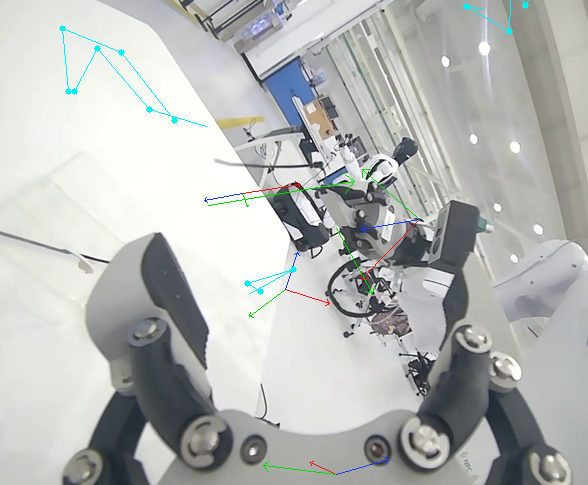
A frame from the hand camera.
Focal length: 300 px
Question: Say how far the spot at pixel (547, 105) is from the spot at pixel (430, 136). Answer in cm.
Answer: Roughly 200 centimetres in a straight line.

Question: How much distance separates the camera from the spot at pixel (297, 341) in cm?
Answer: 210 centimetres.

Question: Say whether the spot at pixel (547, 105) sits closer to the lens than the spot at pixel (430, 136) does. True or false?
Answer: True.

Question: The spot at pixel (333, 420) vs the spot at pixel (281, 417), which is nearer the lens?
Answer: It's the spot at pixel (281, 417).

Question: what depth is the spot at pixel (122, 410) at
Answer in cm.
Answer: It's roughly 8 centimetres from the lens.

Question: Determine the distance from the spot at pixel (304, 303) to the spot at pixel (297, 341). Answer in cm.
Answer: Just about 48 centimetres.

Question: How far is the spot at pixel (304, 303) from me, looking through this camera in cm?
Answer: Maybe 253 centimetres.

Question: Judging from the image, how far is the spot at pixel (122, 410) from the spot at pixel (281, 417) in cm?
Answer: Somewhere around 169 centimetres.

